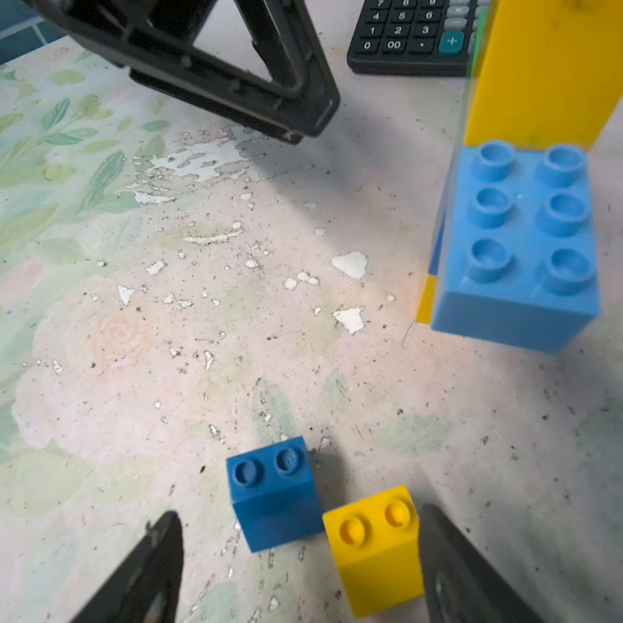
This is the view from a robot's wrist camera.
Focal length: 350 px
1. How far should I advance the hand so its fingertips are level with the loose blue brick at <274, 494>? In mm, please. No need to be exact.
Looking down the gripper's axis, the fingertips are behind the loose blue brick at <274, 494> by 28 mm.
2. Is the gripper's aim off the loose blue brick at <274, 494> by no more than 10 mm? Answer yes or no.
no
